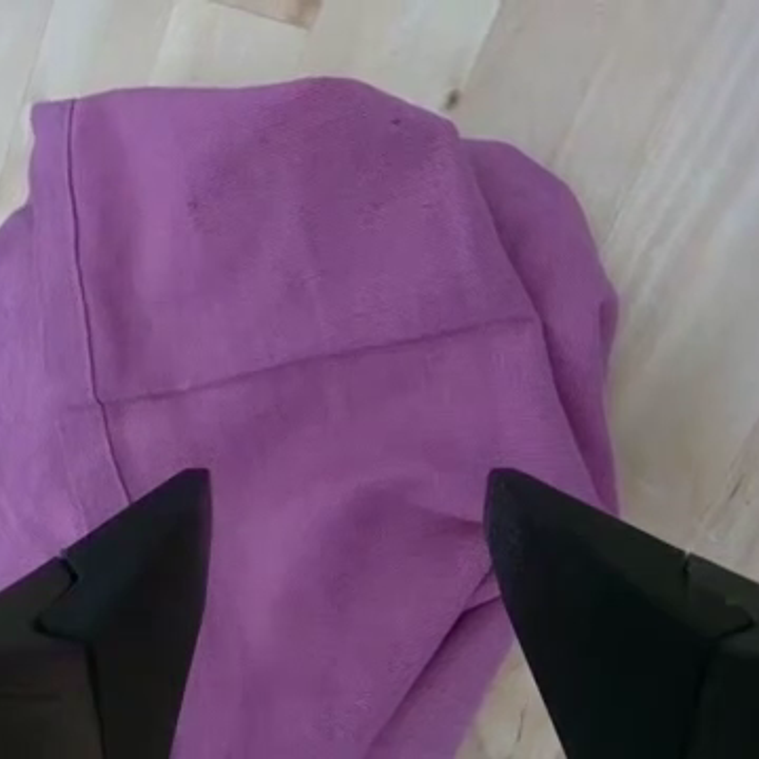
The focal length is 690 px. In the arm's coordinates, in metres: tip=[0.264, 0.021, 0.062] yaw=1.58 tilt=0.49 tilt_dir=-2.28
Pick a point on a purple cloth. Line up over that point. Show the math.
Purple cloth: pixel (287, 361)
Where the gripper would land: (419, 461)
Error right in the picture ≈ -0.032 m
Error up in the picture ≈ 0.023 m
Picture right, in the arm's axes = (cos(yaw), sin(yaw)) = (cos(1.58), sin(1.58)) = (-0.009, 1.000)
Picture up, in the arm's axes = (-sin(yaw), cos(yaw)) = (-1.000, -0.009)
Move = error right * picture right + error up * picture up = -0.032 * (-0.009, 1.000) + 0.023 * (-1.000, -0.009) = (-0.023, -0.032) m
Goal = tip + move = (0.264, 0.021) + (-0.023, -0.032) = (0.241, -0.011) m
Distance to move = sqrt((-0.023)^2 + (-0.032)^2) = 0.039 m
Already lined up (within 0.02 m)? 0.039 >= 0.02, so no
